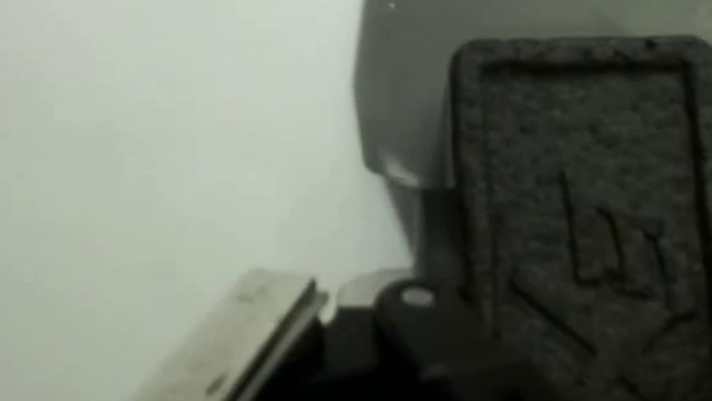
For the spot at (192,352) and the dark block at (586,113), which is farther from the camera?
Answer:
The dark block at (586,113)
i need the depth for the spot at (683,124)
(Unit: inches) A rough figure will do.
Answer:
About 6 in
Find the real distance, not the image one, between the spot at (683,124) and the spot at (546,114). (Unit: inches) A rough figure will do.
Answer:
About 1 in
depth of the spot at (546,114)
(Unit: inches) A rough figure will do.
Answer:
About 6 in
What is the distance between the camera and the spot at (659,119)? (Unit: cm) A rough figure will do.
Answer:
About 16 cm
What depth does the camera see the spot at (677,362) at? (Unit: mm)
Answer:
About 144 mm
